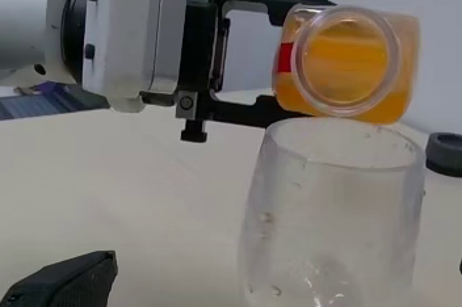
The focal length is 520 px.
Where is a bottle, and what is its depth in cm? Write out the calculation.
Pixel: (344, 63)
Edges: (277, 53), (415, 71)
Apparent size = √((415 - 277)² + (71 - 53)²) = 139 px
Physical size ≈ 5.2 cm
Distance = focal length × physical size / apparent size = 520 × 5.2 / 139 = 19.5 cm
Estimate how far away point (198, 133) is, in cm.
25.6
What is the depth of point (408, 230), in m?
0.185
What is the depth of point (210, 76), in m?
0.232
